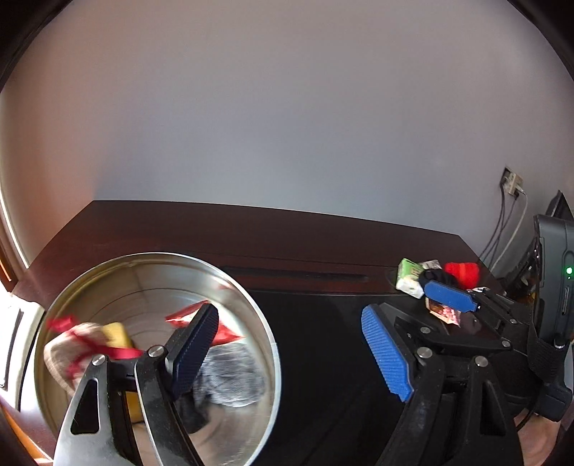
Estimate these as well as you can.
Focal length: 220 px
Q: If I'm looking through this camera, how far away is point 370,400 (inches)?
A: 7.5
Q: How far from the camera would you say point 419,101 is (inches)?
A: 14.2
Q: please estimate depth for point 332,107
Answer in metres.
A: 0.379
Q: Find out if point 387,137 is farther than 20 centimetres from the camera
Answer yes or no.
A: yes
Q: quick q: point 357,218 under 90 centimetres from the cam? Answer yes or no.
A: yes
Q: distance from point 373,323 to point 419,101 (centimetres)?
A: 53.5
